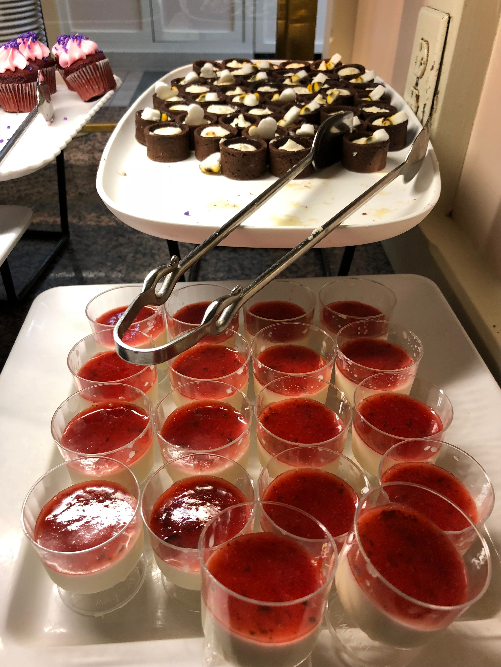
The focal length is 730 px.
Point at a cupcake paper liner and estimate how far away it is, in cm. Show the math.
Position in the image: (92, 80)
Endpoints: (72, 87), (112, 72)
Size in the image = √((112 - 72)² + (87 - 72)²) = 43 px
Physical size ≈ 5.0 cm
Depth = focal length · physical size / size in the image = 730 · 5.0 / 43 = 84.9 cm
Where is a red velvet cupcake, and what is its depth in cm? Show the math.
Position in the image: (83, 66)
Endpoints: (59, 35), (103, 94)
Size in the image = √((103 - 59)² + (94 - 35)²) = 74 px
Physical size ≈ 8.5 cm
Depth = focal length · physical size / size in the image = 730 · 8.5 / 74 = 83.9 cm
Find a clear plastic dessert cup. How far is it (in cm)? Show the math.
Position in the image: (173, 553)
Endpoints: (169, 593), (204, 455)
Size in the image = √((204 - 169)² + (593 - 455)²) = 142 px
Physical size ≈ 7.5 cm
Depth = focal length · physical size / size in the image = 730 · 7.5 / 142 = 38.6 cm
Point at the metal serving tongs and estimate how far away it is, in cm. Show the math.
Position in the image: (241, 295)
Endpoints: (121, 354), (428, 122)
Size in the image = √((428 - 121)² + (354 - 122)²) = 385 px
Physical size ≈ 21.8 cm
Depth = focal length · physical size / size in the image = 730 · 21.8 / 385 = 41.3 cm
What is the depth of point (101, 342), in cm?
47.8
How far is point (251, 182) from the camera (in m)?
0.535
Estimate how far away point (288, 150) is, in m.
0.536
